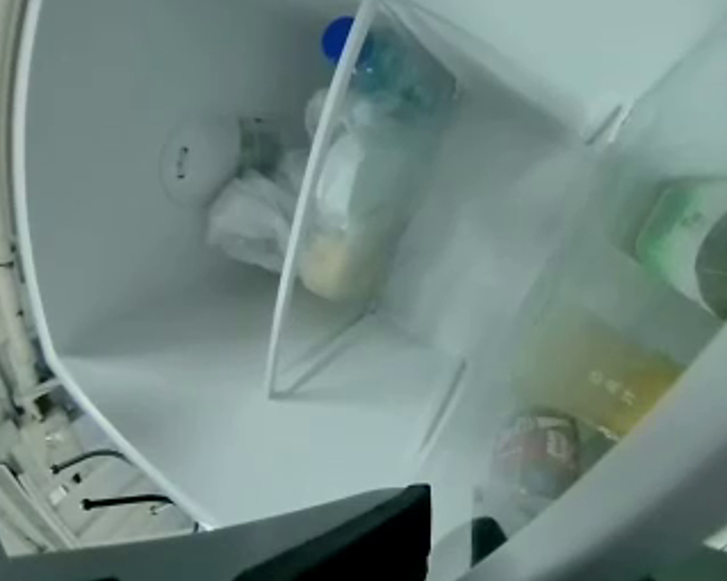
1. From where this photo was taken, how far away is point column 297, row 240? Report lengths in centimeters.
31.2 centimetres
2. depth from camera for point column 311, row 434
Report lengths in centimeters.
38.4 centimetres
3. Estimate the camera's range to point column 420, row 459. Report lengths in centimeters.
38.4 centimetres
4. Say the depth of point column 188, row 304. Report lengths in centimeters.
51.1 centimetres
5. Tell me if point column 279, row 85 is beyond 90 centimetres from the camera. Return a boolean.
false
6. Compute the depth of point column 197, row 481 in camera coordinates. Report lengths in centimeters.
30.2 centimetres
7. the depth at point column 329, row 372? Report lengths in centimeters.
47.5 centimetres
